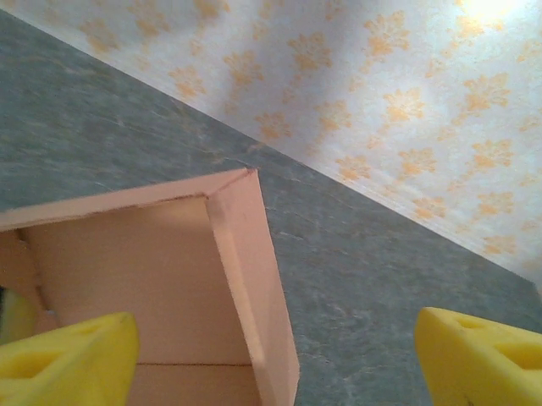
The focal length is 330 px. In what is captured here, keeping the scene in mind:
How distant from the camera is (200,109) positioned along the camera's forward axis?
0.52m

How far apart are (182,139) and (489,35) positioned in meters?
0.40

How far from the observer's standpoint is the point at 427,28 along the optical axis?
1.223 ft

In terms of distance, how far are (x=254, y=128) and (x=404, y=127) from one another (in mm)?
221

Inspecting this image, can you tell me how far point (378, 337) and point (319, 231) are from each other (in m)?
0.15

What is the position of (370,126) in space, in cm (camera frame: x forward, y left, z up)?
(47.1, -13.7, 10.5)

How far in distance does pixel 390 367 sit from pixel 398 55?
36.9 cm

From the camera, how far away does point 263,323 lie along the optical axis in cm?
12.1

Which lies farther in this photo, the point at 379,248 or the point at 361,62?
the point at 379,248

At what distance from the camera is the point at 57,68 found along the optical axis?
0.46m

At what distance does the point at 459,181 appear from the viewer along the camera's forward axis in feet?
1.62

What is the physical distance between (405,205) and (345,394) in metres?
0.32

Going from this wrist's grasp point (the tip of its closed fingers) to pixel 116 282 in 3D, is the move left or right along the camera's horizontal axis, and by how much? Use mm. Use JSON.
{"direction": "left", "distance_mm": 84}

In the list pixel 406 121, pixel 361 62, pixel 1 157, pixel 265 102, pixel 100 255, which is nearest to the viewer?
pixel 100 255

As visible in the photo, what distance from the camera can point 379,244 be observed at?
0.49 m

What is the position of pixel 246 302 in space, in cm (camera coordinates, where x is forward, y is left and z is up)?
(11.0, 0.9, -3.4)

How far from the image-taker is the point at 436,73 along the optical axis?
402 mm

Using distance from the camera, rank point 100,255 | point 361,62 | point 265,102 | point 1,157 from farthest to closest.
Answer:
point 265,102, point 361,62, point 1,157, point 100,255

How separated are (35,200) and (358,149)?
414 mm

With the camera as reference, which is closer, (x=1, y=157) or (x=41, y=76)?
(x=1, y=157)

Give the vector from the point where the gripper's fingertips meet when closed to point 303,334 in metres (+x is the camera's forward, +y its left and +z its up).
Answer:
(0.266, -0.031, -0.111)

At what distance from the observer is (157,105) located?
49.1 centimetres

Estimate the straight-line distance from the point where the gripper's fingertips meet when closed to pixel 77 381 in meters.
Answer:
0.05

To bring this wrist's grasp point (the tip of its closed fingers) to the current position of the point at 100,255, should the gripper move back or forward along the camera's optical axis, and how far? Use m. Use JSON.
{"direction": "forward", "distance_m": 0.075}

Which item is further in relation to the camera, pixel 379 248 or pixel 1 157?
pixel 379 248

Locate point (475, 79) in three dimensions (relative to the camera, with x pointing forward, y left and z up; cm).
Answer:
(39.6, -24.3, 14.5)

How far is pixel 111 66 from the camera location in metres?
0.51
